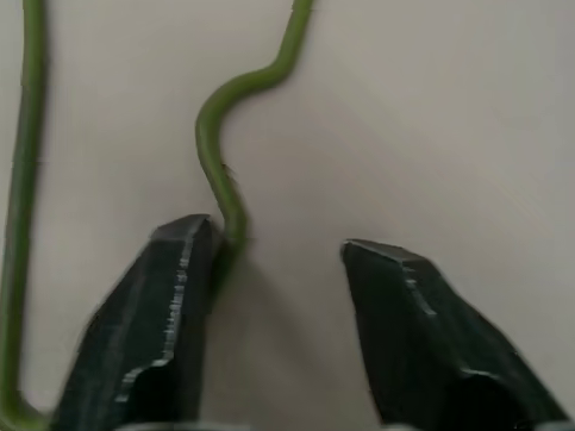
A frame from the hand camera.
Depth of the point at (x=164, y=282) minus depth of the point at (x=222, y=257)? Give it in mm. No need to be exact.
That's about -34 millimetres.
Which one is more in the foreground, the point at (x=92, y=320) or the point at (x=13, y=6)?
the point at (x=92, y=320)
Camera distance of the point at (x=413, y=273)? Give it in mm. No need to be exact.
Looks like 77 millimetres.
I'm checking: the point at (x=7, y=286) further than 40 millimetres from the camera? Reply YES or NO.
YES
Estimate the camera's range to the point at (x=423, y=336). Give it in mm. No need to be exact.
The depth is 69 millimetres.
